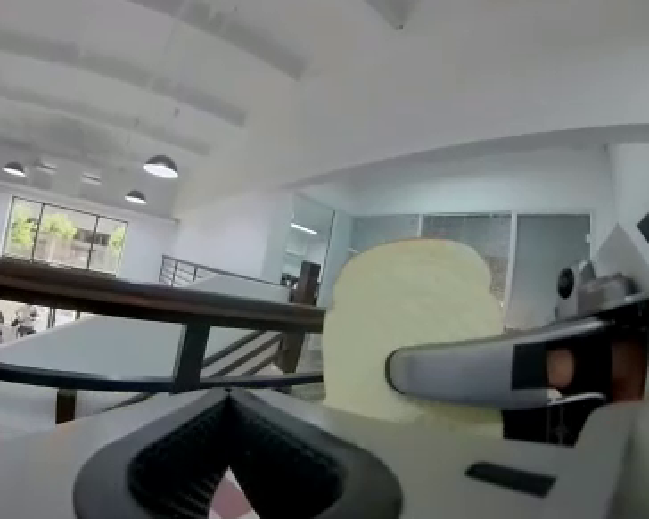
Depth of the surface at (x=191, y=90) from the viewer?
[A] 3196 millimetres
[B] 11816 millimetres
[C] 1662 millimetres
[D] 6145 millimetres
A

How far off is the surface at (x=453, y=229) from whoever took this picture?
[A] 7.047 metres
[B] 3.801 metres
B

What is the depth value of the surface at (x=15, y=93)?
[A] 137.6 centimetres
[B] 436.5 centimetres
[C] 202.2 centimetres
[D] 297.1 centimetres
C

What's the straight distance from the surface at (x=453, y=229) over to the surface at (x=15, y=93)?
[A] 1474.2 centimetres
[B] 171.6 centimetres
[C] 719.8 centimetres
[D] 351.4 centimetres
C

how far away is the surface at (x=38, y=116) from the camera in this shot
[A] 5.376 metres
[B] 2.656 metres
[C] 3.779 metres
B

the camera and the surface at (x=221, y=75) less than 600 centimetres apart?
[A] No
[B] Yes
B

